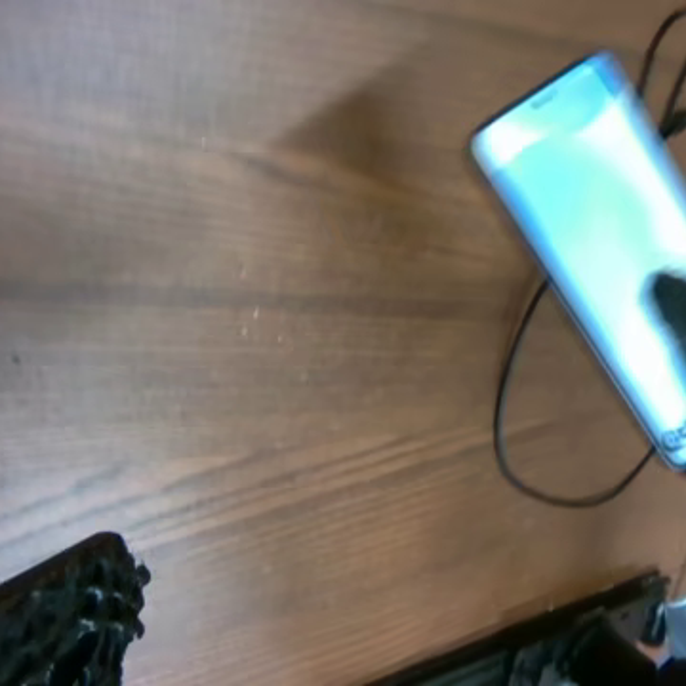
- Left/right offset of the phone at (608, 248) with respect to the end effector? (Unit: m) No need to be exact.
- 0.07 m right
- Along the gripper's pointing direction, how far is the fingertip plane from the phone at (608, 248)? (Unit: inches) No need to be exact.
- 6 in
